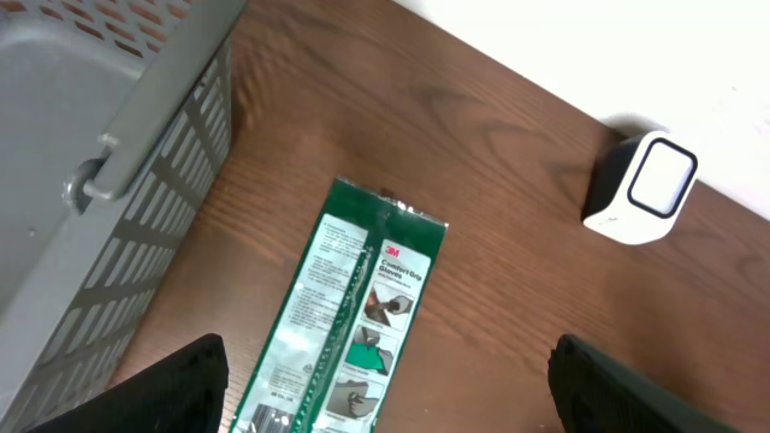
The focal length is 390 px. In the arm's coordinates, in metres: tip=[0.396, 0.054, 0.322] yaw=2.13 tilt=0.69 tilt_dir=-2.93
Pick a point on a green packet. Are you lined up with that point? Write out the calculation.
Green packet: at (332, 350)
Going straight down, the gripper lands at: (300, 306)
Error right in the image ~ 0.033 m
Error up in the image ~ -0.043 m
Image right, in the arm's axes = (cos(yaw), sin(yaw)) = (cos(2.13), sin(2.13)) = (-0.531, 0.848)
Image up, in the arm's axes = (-sin(yaw), cos(yaw)) = (-0.848, -0.531)
Move = error right * image right + error up * image up = 0.033 * (-0.531, 0.848) + (-0.043) * (-0.848, -0.531) = (0.019, 0.051) m
New position = tip + move = (0.396, 0.054) + (0.019, 0.051) = (0.415, 0.105) m
Distance to move = sqrt(0.019**2 + 0.051**2) = 0.054 m
Lined up (within 0.02 m)? 0.054 >= 0.02, so no
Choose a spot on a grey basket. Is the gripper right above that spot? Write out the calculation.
Grey basket: at (116, 64)
Going straight down, the gripper lands at: (300, 306)
Error right in the image ~ -0.189 m
Error up in the image ~ 0.228 m
Image right, in the arm's axes = (cos(yaw), sin(yaw)) = (cos(2.13), sin(2.13)) = (-0.531, 0.848)
Image up, in the arm's axes = (-sin(yaw), cos(yaw)) = (-0.848, -0.531)
Move = error right * image right + error up * image up = -0.189 * (-0.531, 0.848) + 0.228 * (-0.848, -0.531) = (-0.093, -0.281) m
New position = tip + move = (0.396, 0.054) + (-0.093, -0.281) = (0.303, -0.227) m
Distance to move = sqrt((-0.093)**2 + (-0.281)**2) = 0.296 m
Lined up (within 0.02 m)? 0.296 >= 0.02, so no
